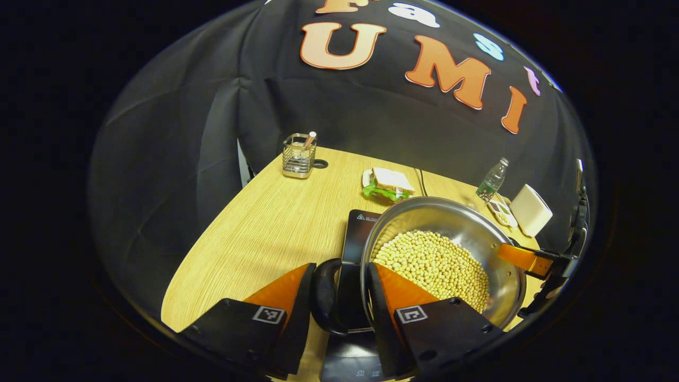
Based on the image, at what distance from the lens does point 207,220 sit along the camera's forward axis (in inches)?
19.39

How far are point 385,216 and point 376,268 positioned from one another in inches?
3.40

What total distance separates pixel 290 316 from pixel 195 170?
0.595 meters

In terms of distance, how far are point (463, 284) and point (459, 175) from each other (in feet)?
2.004

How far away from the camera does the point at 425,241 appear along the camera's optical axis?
23.8 centimetres

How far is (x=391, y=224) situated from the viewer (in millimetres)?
220

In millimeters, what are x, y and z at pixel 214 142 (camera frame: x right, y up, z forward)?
(-444, 204, 464)

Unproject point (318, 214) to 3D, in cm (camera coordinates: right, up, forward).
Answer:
(-4.2, -5.3, 35.4)

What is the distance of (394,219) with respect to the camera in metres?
0.216

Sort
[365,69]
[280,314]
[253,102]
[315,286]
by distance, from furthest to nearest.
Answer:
1. [253,102]
2. [365,69]
3. [315,286]
4. [280,314]

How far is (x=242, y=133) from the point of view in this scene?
0.616m

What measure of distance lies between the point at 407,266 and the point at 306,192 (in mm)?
297

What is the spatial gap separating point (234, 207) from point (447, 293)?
1.407 feet

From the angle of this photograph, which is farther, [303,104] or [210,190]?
[303,104]

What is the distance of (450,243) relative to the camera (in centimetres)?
24.0

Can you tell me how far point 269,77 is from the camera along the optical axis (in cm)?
50.8

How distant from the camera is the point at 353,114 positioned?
0.605 m

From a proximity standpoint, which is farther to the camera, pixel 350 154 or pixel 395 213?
pixel 350 154

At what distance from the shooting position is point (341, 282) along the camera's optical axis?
0.572 feet

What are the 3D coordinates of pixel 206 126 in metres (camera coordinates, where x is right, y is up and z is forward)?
(-0.452, 0.259, 0.406)

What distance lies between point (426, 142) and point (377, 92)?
29.3 centimetres

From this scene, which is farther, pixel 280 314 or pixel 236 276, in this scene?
pixel 236 276

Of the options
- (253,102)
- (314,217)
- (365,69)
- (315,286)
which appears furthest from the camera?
(253,102)
